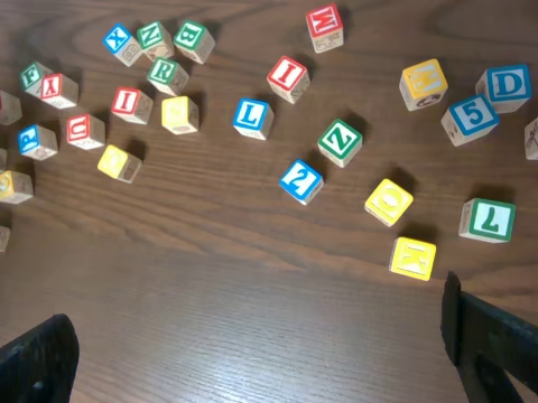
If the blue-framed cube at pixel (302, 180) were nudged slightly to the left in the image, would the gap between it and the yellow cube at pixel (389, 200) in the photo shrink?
no
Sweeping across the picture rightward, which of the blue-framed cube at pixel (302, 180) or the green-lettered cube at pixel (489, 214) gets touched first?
the blue-framed cube
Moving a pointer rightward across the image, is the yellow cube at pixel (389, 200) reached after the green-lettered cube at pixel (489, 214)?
no
